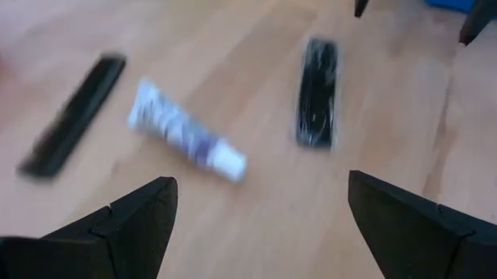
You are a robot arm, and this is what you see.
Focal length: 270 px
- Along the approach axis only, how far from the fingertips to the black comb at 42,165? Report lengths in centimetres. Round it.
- 7 cm.
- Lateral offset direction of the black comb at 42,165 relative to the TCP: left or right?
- Left.
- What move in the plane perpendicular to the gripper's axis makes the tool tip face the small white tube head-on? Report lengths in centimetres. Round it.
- 6 cm to the left / 0 cm up.
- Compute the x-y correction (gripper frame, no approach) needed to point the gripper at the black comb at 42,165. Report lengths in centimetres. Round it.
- 15 cm to the left / 3 cm down.
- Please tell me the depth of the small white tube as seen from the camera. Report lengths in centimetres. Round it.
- 18 cm.
